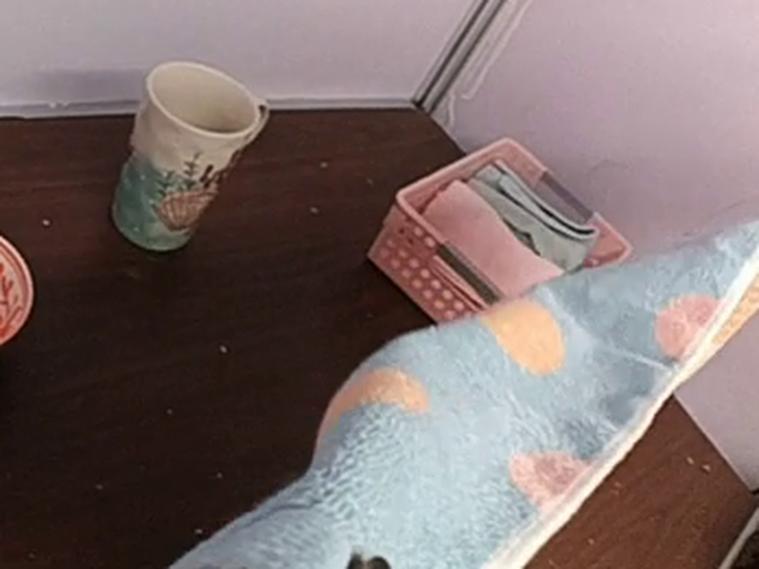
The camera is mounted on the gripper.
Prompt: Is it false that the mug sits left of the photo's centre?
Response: no

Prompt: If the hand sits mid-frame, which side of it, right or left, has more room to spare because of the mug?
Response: right

